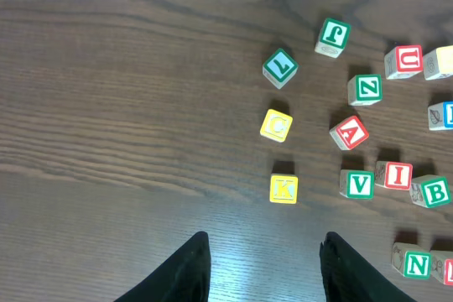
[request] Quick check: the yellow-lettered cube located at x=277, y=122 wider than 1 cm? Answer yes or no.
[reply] Yes.
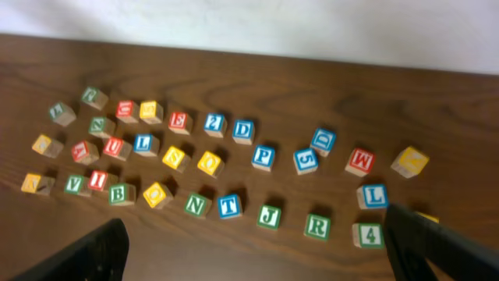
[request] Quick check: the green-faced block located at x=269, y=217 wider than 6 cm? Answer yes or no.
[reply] No.
